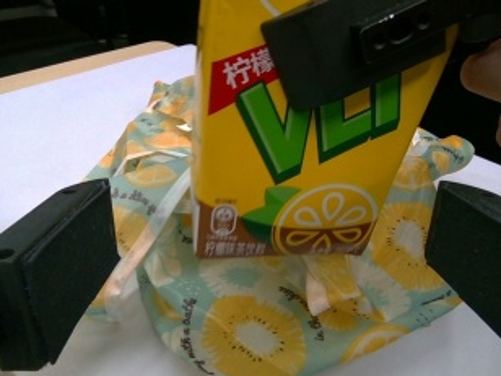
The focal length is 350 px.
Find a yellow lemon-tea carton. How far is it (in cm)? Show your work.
Pixel: (295, 166)
Edges: (196, 129), (415, 129)
Size in the image = 415 − 196 = 219 px
Physical size ≈ 6.2 cm
Distance = focal length × physical size ÷ size in the image = 350 × 6.2 ÷ 219 = 9.9 cm
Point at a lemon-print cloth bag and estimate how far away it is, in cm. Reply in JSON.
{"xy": [267, 319], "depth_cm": 16.0}
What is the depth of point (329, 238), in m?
0.120
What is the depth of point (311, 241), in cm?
12.0
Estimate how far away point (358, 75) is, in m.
0.084
